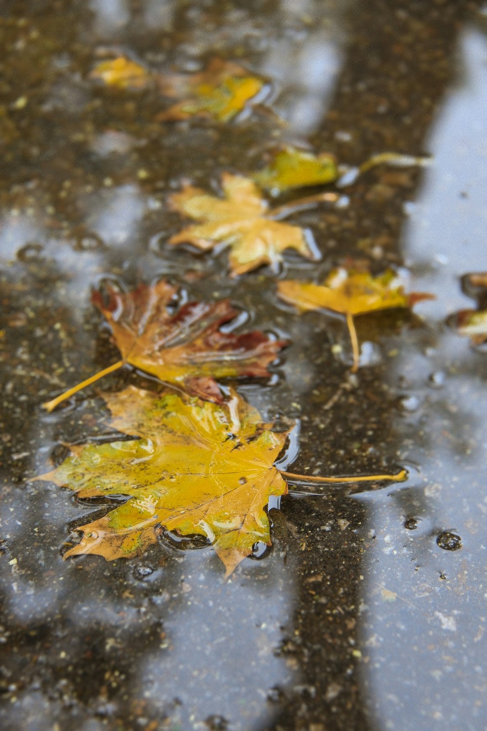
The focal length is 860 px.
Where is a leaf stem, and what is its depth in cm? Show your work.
Pixel: (347, 479)
Endpoints: (279, 471), (406, 476)
Size in pixels = √((406 - 279)² + (476 - 471)²) = 127 px
True size ≈ 6.0 cm
Distance from the camera = focal length · true size / size in pixels = 860 · 6.0 / 127 = 40.6 cm
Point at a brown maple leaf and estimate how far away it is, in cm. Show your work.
Pixel: (179, 339)
Endpoints: (92, 299), (273, 359)
Size in pixels = √((273 - 92)² + (359 - 299)²) = 191 px
True size ≈ 9.8 cm
Distance from the camera = focal length · true size / size in pixels = 860 · 9.8 / 191 = 44.1 cm
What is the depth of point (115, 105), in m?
0.57
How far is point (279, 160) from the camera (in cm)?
53.3
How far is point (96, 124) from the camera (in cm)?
55.7
